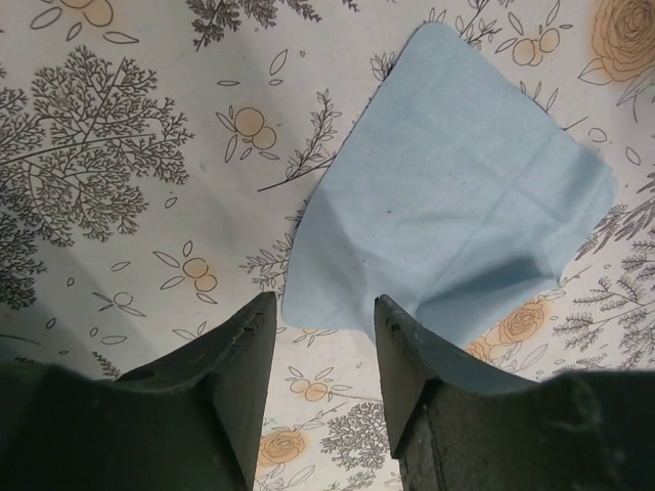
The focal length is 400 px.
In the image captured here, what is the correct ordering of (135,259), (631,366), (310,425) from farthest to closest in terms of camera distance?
(631,366)
(310,425)
(135,259)

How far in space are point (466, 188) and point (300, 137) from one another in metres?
0.074

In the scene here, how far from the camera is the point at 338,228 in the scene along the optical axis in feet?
0.539

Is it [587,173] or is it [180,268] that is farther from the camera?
[587,173]

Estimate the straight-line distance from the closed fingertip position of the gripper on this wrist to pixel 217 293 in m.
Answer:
0.048

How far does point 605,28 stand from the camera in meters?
0.150

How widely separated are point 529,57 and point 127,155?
15.1 centimetres

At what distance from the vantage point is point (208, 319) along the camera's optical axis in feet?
0.561

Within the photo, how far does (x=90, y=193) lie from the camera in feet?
0.453

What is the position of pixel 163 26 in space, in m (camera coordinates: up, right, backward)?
(0.068, -0.051, -0.121)

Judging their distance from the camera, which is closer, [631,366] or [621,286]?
[621,286]

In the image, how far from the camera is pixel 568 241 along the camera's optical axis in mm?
194

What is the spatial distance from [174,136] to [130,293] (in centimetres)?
6.6

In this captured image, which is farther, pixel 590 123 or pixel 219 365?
pixel 590 123

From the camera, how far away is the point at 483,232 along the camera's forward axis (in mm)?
181

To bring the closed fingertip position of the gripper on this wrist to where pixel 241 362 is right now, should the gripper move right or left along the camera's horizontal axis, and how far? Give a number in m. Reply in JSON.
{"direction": "left", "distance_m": 0.018}

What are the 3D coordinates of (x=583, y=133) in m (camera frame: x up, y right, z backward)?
(0.049, 0.109, -0.169)

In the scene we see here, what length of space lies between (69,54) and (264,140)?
0.208ft

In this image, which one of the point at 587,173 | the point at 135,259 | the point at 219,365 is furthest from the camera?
the point at 587,173

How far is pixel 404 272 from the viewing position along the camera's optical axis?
181 mm

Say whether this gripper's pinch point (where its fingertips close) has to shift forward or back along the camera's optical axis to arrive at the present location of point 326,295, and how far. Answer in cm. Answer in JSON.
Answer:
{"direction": "forward", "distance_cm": 2.9}

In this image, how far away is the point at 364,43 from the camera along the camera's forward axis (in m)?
0.135

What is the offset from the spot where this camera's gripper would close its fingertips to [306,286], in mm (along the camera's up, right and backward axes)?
(3, -8, -25)

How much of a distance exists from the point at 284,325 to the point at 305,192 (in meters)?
0.063

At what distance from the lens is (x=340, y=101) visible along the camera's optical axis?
142mm

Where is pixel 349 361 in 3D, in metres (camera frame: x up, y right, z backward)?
(-0.056, 0.010, -0.199)

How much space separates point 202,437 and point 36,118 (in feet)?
0.388
